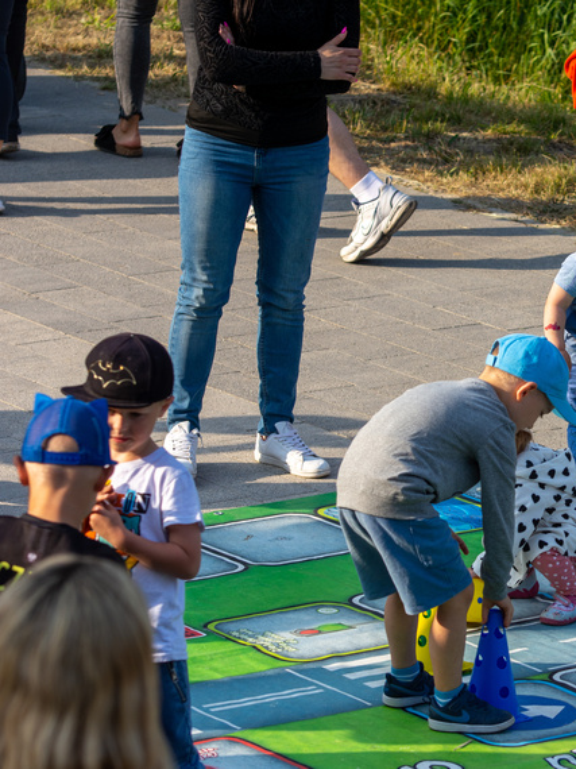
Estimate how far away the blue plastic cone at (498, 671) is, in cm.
776.9
